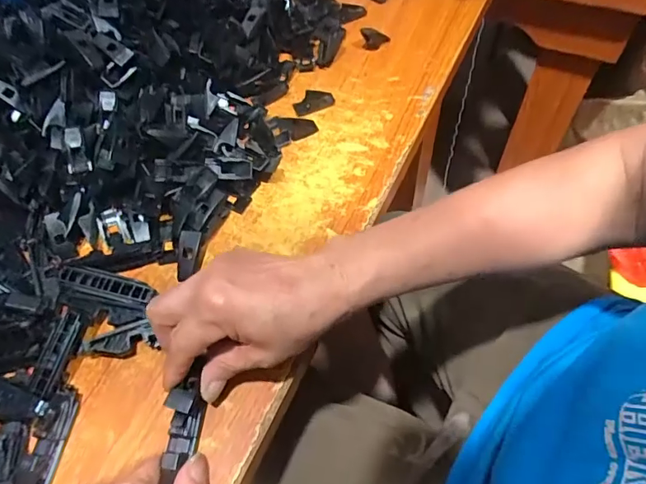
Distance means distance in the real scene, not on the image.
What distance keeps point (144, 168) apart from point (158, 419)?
21.2 cm

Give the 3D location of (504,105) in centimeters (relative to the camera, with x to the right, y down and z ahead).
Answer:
(59.6, -44.7, 152.4)

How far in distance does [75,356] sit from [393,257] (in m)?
0.243

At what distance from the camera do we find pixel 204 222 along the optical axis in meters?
0.388

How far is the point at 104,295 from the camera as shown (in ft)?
1.168

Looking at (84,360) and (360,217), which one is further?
(360,217)

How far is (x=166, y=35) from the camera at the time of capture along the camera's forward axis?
1.468ft

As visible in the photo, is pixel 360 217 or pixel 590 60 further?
pixel 590 60

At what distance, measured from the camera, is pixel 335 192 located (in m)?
0.416

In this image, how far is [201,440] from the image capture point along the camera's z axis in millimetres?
311

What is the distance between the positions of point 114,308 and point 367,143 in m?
0.264

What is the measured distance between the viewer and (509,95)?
4.914 feet

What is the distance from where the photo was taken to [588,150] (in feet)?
1.037

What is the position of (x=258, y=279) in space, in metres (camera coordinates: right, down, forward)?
(-0.039, 0.023, 0.282)

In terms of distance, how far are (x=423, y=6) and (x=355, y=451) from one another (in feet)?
1.595

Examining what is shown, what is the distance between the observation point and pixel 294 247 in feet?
1.272

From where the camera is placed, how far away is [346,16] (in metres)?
0.538

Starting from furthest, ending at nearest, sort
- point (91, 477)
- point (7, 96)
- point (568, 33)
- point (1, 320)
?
1. point (568, 33)
2. point (7, 96)
3. point (1, 320)
4. point (91, 477)

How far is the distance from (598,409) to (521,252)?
4.04 inches

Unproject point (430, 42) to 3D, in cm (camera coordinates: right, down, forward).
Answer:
(11.9, -22.1, 51.3)

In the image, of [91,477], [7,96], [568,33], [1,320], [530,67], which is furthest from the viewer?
[530,67]

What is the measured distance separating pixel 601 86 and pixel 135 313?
884 mm
